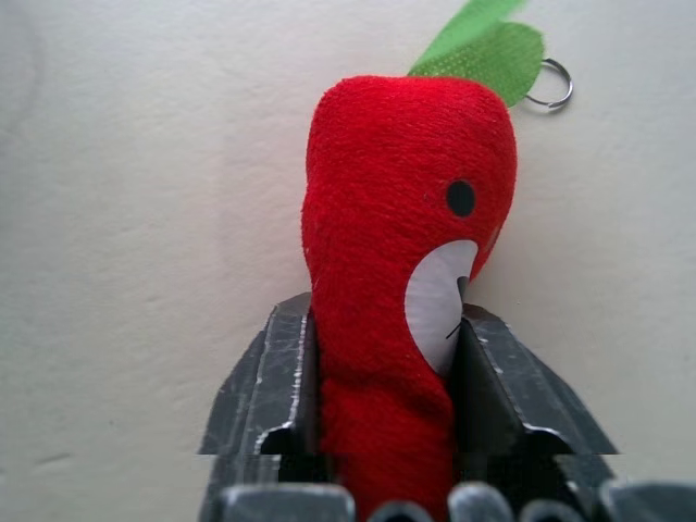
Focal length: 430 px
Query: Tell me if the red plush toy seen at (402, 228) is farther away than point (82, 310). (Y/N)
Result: N.
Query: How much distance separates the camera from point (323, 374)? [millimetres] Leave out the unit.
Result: 72
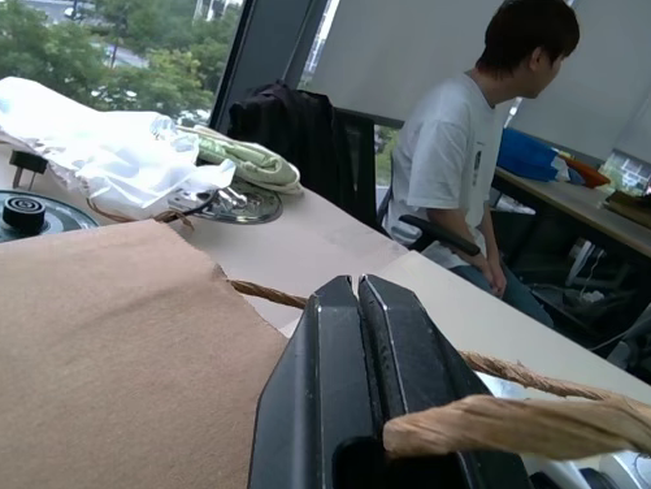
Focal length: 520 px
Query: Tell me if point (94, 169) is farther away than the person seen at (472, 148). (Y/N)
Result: N.
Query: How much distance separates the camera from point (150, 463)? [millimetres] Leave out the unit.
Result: 91
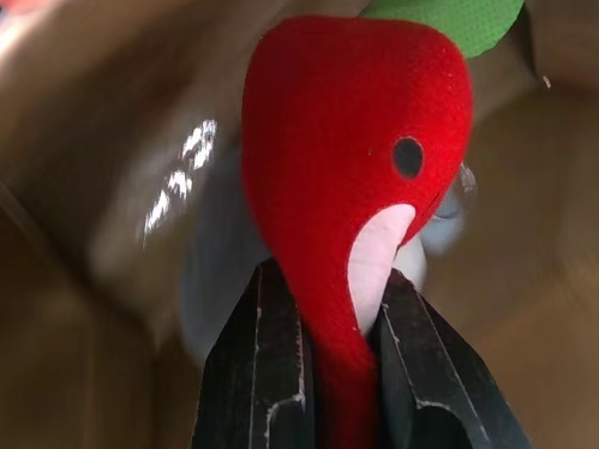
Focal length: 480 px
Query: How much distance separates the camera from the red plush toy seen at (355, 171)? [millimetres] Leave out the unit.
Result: 72
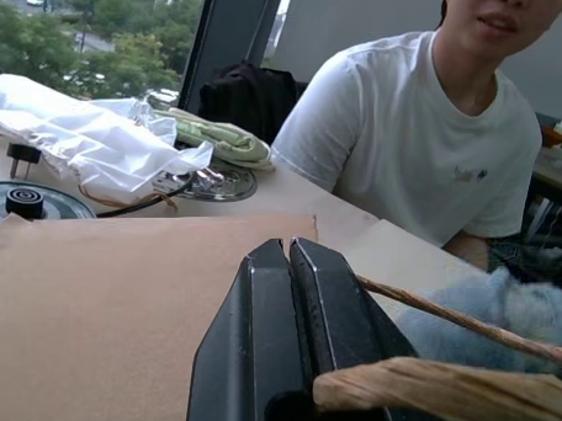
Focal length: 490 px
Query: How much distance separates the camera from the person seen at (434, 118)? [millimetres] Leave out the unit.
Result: 796
